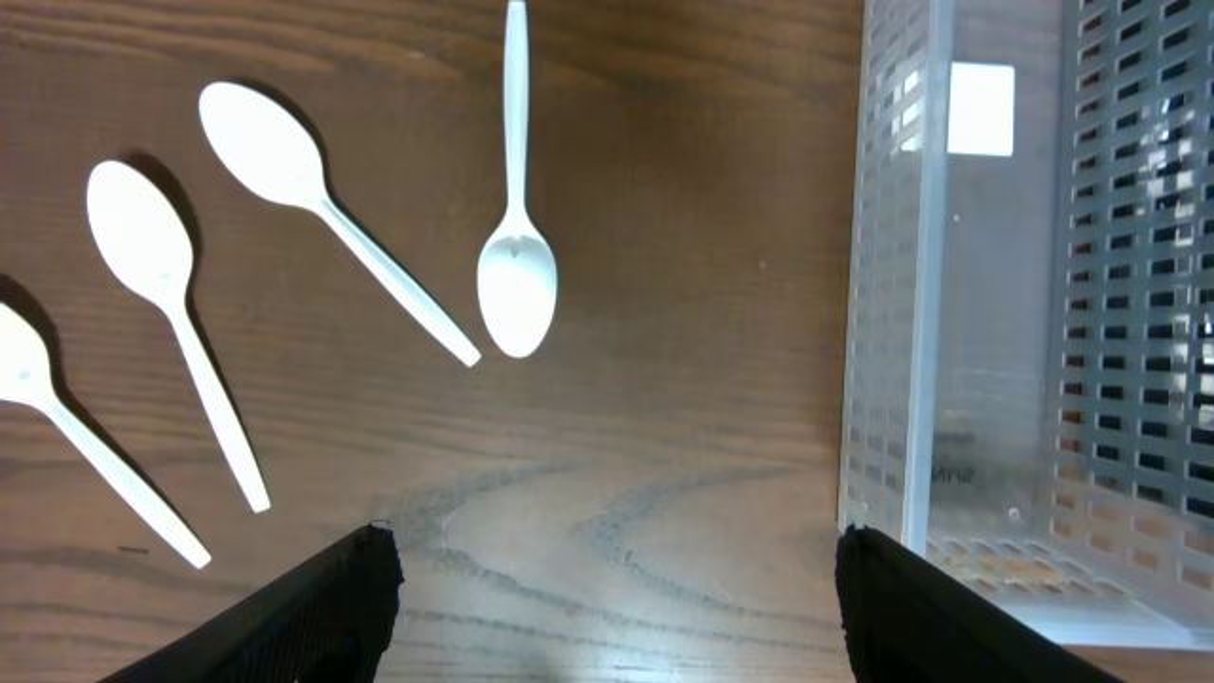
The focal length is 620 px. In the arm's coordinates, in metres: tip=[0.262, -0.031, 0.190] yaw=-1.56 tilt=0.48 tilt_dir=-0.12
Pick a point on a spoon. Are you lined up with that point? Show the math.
Spoon: at (268, 150)
Where the gripper would land: (579, 423)
Error right in the image: about -0.147 m
Error up in the image: about 0.126 m
Image right, in the arm's axes = (cos(yaw), sin(yaw)) = (cos(-1.56), sin(-1.56)) = (0.011, -1.000)
Image up, in the arm's axes = (-sin(yaw), cos(yaw)) = (1.000, 0.011)
Move = error right * image right + error up * image up = -0.147 * (0.011, -1.000) + 0.126 * (1.000, 0.011) = (0.124, 0.148) m
New position = tip + move = (0.262, -0.031) + (0.124, 0.148) = (0.386, 0.117) m
Length of the move = sqrt(0.124^2 + 0.148^2) = 0.193 m
Lined up (within 0.02 m)? 0.193 >= 0.02, so no
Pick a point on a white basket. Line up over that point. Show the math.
White basket: at (1027, 467)
Where the gripper would land: (579, 423)
Error right in the image: about 0.225 m
Error up in the image: about -0.021 m
Image right, in the arm's axes = (cos(yaw), sin(yaw)) = (cos(-1.56), sin(-1.56)) = (0.011, -1.000)
Image up, in the arm's axes = (-sin(yaw), cos(yaw)) = (1.000, 0.011)
Move = error right * image right + error up * image up = 0.225 * (0.011, -1.000) + (-0.021) * (1.000, 0.011) = (-0.019, -0.225) m
New position = tip + move = (0.262, -0.031) + (-0.019, -0.225) = (0.243, -0.256) m
Length of the move = sqrt((-0.019)^2 + (-0.225)^2) = 0.226 m
Lined up before moving (within 0.02 m)? 0.226 >= 0.02, so no
